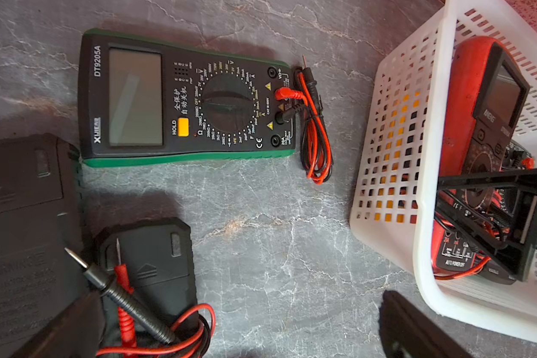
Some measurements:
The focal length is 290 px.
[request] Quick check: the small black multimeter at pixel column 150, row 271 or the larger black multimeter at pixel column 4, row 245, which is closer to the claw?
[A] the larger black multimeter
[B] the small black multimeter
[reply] [B]
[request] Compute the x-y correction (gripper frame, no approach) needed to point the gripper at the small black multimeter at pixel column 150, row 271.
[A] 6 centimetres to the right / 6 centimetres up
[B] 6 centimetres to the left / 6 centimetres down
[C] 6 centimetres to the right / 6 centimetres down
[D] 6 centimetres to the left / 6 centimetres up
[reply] [B]
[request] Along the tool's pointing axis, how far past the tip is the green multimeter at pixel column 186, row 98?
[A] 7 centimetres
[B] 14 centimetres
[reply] [B]
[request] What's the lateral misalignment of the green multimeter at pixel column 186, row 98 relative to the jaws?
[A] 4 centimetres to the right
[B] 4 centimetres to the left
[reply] [B]
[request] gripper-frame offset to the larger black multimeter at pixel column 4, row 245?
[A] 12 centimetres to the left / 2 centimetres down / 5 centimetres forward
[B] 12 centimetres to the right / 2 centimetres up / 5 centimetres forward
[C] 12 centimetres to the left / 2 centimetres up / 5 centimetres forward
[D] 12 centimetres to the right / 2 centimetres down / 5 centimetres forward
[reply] [A]
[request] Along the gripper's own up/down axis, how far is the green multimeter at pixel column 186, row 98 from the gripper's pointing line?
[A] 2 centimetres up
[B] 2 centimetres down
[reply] [A]
